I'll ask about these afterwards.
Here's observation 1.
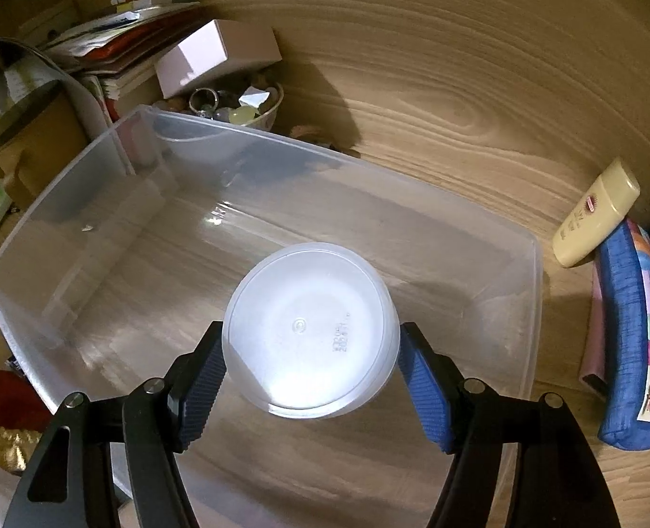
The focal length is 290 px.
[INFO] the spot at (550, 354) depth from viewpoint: 15.8 cm
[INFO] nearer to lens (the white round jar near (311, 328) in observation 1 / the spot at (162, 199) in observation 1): The white round jar near (311, 328) in observation 1
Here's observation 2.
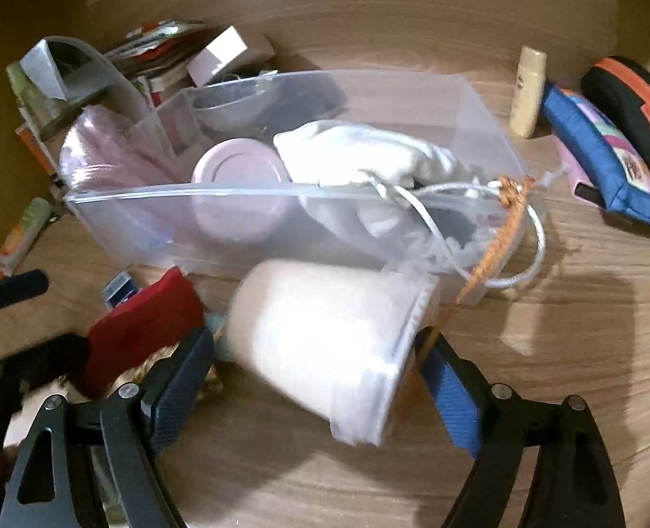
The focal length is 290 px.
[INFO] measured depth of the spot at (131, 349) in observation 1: 14.9 cm
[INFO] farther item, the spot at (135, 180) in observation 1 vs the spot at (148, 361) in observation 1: The spot at (135, 180) in observation 1
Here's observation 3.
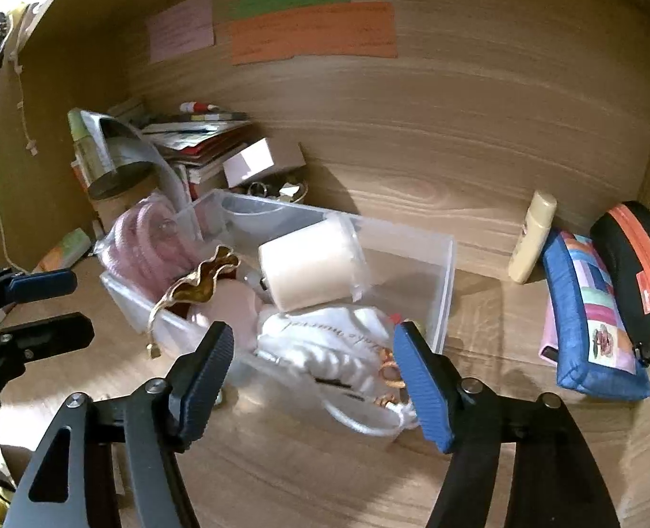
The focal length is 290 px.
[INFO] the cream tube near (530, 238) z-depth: 24.8 cm
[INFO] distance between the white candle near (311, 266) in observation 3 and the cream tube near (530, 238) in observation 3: 22.8 cm
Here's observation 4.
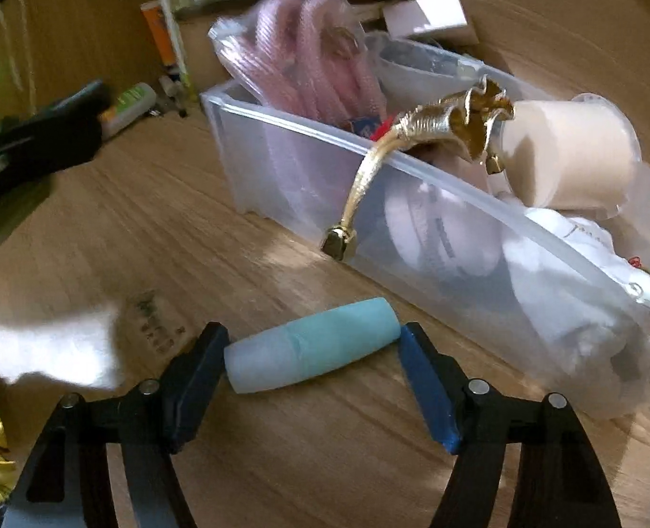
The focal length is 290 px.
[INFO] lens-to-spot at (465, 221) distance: 7.9 cm
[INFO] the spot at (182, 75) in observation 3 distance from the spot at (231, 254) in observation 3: 34.8 cm
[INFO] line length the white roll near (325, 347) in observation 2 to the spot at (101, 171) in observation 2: 13.9 cm
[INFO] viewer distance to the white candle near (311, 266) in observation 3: 19.5 cm
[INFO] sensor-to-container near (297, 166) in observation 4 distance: 10.9 cm
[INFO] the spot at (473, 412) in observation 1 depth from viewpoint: 6.5 cm
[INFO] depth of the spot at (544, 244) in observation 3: 25.1 cm
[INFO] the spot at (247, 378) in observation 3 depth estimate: 17.8 cm
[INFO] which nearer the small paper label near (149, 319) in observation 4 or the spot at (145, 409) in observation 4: The spot at (145, 409) in observation 4
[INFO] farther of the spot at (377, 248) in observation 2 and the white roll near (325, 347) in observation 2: The spot at (377, 248) in observation 2
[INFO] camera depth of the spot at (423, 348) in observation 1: 9.5 cm
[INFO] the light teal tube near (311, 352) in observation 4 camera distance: 10.7 cm
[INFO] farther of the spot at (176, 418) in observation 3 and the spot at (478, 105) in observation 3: The spot at (478, 105) in observation 3
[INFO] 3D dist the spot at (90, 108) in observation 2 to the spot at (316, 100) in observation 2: 17.8 cm
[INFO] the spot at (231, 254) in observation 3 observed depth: 20.0 cm
